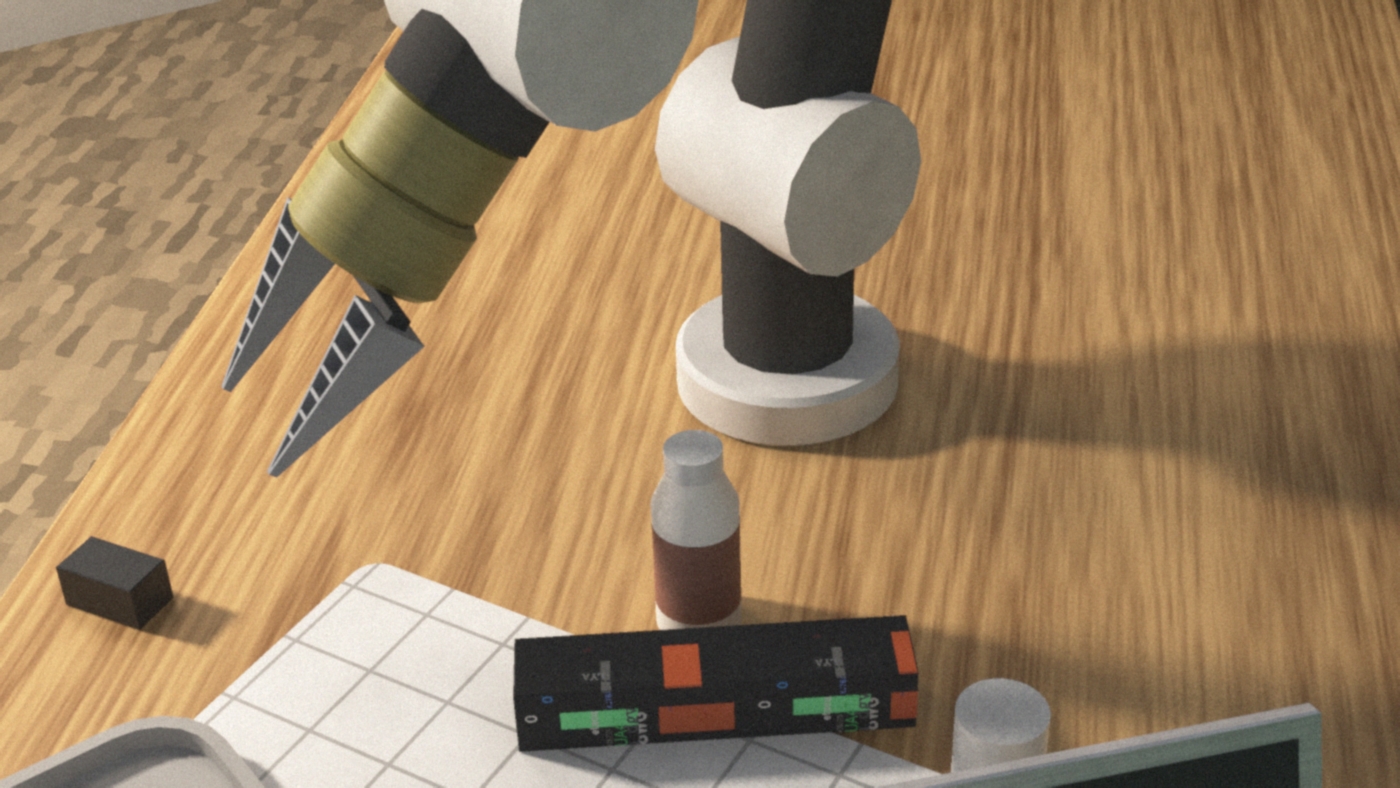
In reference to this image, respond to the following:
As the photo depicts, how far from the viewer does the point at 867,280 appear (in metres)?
1.331

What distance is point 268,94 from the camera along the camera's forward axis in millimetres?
3386

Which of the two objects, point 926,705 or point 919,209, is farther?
point 919,209

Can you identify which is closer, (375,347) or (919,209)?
(375,347)

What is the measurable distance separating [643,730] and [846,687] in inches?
3.99

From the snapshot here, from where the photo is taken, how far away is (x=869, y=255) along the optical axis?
1139mm

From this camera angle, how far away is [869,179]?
1.110 meters

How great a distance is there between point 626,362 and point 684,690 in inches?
13.48

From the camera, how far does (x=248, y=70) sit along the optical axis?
136.41 inches

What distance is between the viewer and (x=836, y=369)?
1.184 meters

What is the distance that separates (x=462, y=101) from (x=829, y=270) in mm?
292

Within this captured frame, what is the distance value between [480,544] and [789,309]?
223mm

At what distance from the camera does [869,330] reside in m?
1.217

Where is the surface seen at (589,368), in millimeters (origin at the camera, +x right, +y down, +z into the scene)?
(-69, -16, 1254)

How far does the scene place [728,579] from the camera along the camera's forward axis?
102.3 cm

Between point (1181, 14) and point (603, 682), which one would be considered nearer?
point (603, 682)

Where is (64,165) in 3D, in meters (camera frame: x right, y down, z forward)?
(-1.018, -0.366, 3.196)
